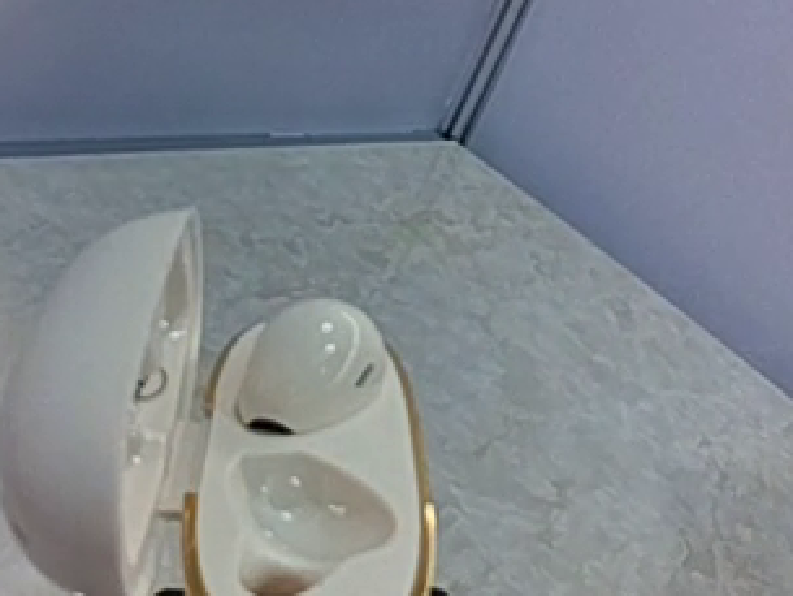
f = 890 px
Operator: Is the white stemmed earbud's width bigger than 2.9 centimeters? Return a boolean.
Robot: False
